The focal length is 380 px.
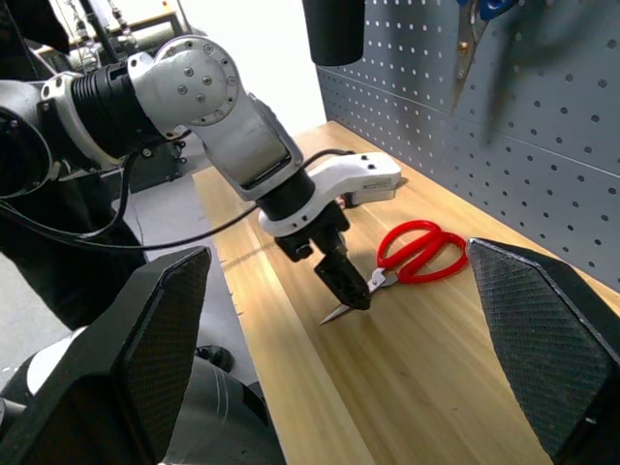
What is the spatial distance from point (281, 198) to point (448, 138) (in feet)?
0.79

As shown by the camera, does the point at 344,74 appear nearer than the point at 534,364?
No

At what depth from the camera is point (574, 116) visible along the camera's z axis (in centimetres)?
27.9

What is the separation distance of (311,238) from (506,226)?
0.22 meters

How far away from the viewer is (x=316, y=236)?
0.34 m

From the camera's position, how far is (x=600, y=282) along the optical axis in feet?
1.06

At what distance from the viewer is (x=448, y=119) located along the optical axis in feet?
1.39

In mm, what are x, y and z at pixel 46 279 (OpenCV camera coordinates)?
(-571, 107, 832)

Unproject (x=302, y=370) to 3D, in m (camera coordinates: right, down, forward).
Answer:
(-0.002, 0.122, 0.332)

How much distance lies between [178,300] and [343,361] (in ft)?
0.90

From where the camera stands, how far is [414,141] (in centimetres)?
50.8

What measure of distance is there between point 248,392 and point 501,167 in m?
0.38

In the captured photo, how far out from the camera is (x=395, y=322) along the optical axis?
34.4 centimetres

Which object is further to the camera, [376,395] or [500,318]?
[376,395]

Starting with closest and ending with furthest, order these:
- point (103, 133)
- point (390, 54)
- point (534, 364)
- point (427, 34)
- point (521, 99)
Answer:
point (534, 364) → point (103, 133) → point (521, 99) → point (427, 34) → point (390, 54)

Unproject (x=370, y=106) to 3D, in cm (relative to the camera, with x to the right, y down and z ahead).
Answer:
(9.9, -19.1, 58.2)

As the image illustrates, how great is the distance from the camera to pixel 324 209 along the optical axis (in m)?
0.33

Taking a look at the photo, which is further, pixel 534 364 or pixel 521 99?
pixel 521 99

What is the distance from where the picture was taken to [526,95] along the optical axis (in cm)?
30.9

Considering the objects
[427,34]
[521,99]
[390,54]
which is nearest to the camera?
[521,99]

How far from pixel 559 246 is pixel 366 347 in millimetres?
201

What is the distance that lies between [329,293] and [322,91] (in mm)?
491

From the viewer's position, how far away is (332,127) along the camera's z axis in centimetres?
74.2
